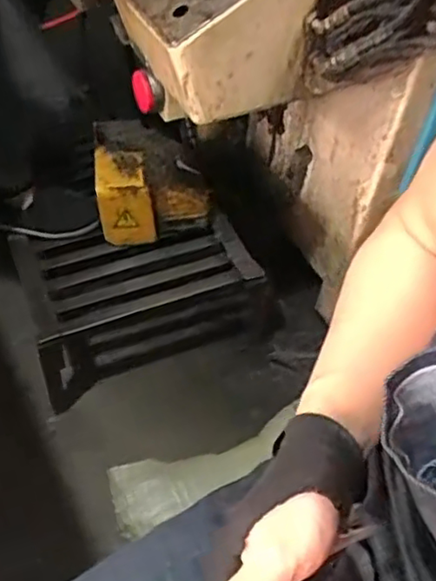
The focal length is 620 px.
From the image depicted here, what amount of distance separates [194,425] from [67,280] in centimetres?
44.2

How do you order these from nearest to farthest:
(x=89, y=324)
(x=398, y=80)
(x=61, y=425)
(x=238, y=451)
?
(x=238, y=451) → (x=398, y=80) → (x=89, y=324) → (x=61, y=425)

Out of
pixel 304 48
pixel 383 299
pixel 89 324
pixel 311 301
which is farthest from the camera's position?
pixel 311 301

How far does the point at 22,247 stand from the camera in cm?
127.5

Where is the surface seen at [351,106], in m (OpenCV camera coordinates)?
(0.233, -0.324, 1.161)

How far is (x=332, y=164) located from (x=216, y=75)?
481 millimetres

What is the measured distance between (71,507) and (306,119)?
946mm

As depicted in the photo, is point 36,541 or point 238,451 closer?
point 238,451

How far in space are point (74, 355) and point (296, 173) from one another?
2.045ft

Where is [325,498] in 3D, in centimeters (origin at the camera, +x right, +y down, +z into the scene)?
(5.7, 11.2, 33.1)

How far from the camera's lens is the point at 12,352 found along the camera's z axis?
1297mm

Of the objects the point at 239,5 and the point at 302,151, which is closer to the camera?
the point at 239,5

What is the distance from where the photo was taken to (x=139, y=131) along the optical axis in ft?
4.17

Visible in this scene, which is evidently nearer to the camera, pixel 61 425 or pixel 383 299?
pixel 383 299

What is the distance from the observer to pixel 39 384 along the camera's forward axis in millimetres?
1305

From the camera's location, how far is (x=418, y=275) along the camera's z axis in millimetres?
452

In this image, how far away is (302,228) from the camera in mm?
1427

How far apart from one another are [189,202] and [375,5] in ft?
2.00

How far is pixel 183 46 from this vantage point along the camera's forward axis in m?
0.79

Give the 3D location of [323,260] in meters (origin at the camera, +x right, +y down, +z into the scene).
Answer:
(0.227, -0.062, 1.398)

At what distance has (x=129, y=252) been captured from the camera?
127.2cm

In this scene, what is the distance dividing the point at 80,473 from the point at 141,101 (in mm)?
769

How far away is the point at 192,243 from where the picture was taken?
4.261 ft
